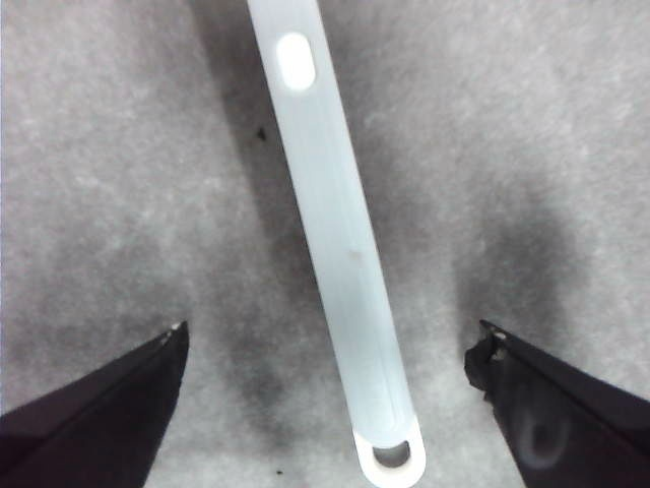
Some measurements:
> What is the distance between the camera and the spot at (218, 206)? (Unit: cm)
It's 14.4 cm away.
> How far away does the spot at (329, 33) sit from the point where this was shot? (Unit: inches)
Roughly 5.9 in.
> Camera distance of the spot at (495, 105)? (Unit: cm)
14.9 cm.
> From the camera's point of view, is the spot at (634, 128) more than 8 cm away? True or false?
true
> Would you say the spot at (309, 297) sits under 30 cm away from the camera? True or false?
true
